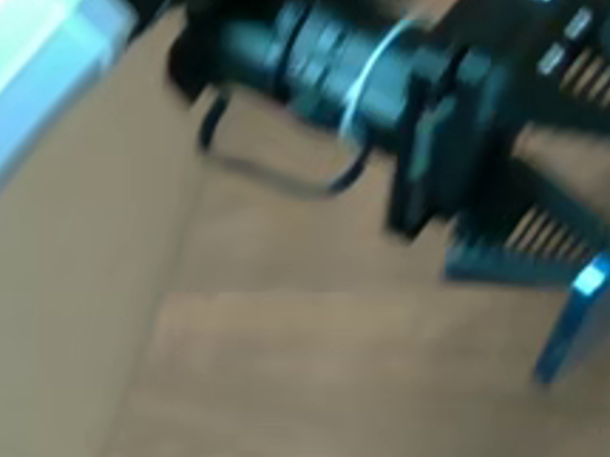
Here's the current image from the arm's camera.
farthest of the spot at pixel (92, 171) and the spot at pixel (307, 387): The spot at pixel (92, 171).
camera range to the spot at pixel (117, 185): 105 cm.
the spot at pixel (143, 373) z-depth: 103 cm.
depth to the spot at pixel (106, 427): 102 cm.
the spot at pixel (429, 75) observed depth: 32 cm.
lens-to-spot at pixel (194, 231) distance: 107 cm.
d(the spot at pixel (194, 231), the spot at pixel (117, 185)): 10 cm.
